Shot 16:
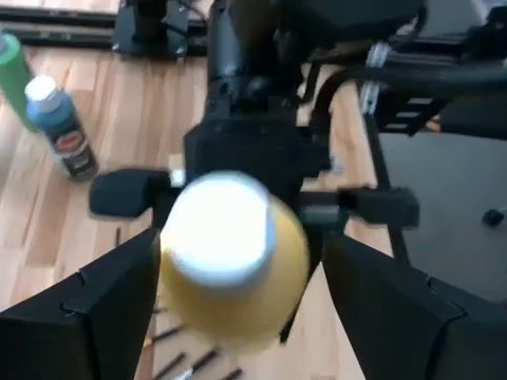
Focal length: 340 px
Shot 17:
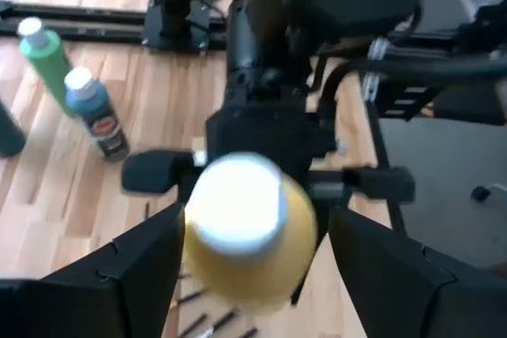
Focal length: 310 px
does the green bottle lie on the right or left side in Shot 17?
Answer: left
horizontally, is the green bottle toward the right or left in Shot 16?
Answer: left
